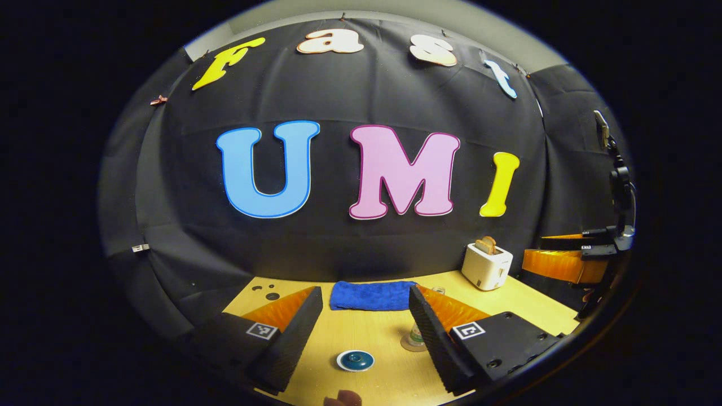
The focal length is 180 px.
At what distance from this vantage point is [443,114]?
1.485ft

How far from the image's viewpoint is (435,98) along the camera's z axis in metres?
0.44

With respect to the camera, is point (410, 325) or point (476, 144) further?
point (476, 144)

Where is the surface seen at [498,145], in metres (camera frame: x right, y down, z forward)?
(0.503, -0.246, 0.473)

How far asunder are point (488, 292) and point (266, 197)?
0.82m

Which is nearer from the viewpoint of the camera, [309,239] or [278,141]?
[278,141]

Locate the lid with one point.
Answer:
(355,360)

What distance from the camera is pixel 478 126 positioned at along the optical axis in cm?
45.9

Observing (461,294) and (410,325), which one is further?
(461,294)

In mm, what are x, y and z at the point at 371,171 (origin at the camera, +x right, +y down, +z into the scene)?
(30, -103, 478)

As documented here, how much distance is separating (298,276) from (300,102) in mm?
675

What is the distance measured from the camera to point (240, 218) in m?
0.47

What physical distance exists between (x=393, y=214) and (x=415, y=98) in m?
0.42

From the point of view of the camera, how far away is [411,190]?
50.2 centimetres

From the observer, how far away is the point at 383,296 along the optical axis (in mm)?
530

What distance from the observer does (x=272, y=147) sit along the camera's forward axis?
42.3 cm

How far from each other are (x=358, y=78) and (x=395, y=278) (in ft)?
2.63

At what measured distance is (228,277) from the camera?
1.816 feet
